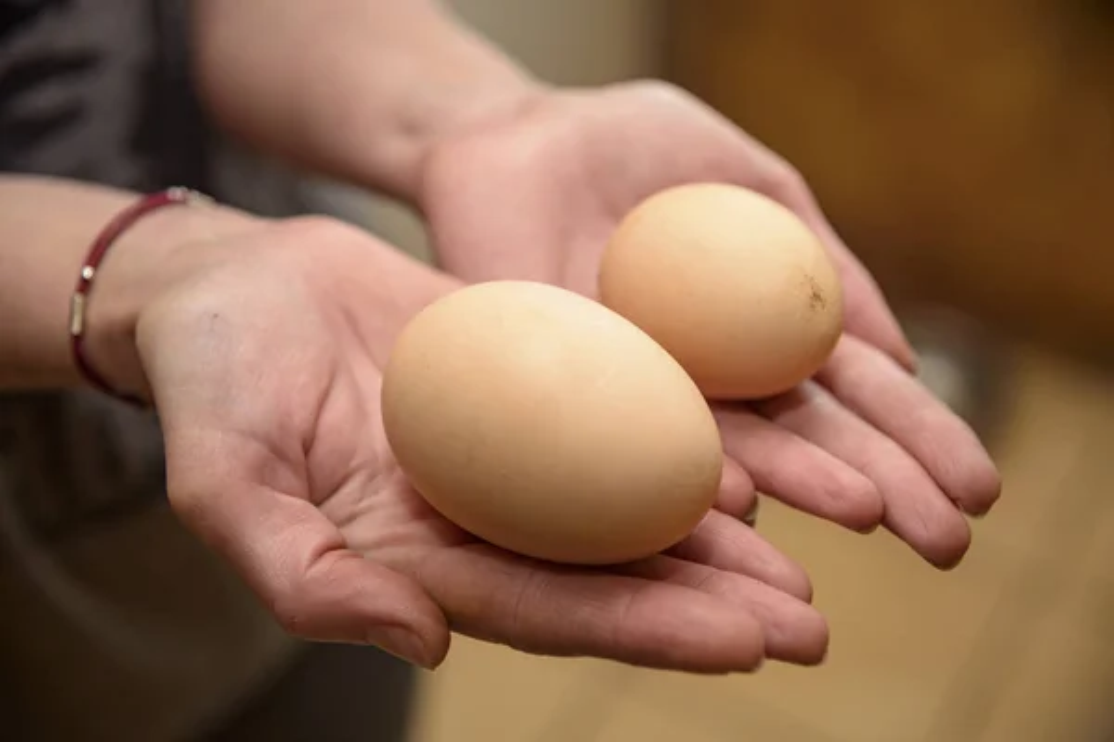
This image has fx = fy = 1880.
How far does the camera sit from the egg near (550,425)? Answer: 39.3 cm.
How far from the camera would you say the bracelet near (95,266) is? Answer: 44.7 cm.
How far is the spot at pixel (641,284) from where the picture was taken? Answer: 45.2 cm.
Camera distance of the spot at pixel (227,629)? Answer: 52.9 cm.
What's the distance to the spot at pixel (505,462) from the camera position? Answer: 39.4 cm.
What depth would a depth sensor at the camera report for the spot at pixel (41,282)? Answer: 44.7 cm.
